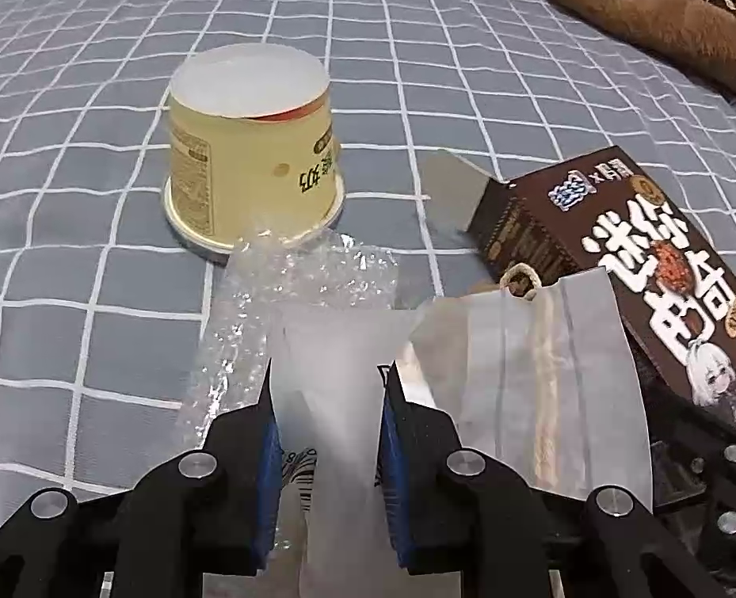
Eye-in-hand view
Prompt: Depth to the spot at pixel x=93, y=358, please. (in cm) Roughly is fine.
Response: 17 centimeters.

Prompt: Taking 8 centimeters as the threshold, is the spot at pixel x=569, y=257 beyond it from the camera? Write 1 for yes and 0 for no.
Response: 1

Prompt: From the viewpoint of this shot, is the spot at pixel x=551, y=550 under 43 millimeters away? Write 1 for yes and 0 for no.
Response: 0

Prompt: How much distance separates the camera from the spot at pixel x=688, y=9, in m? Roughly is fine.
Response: 0.38 meters.

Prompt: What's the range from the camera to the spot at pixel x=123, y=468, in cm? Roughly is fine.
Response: 15 centimeters.

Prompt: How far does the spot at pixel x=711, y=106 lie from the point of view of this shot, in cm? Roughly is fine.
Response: 38 centimeters.

